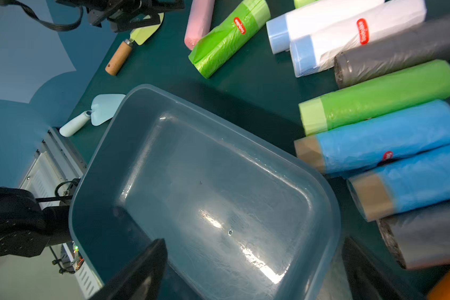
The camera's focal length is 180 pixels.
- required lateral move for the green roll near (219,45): left
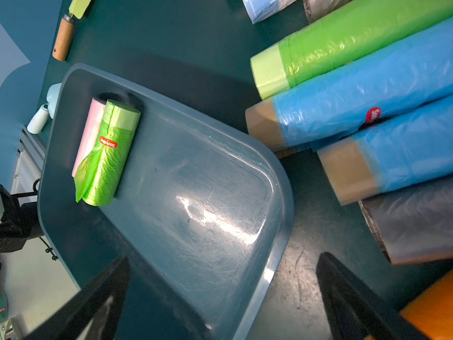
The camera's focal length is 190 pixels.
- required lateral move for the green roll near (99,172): left
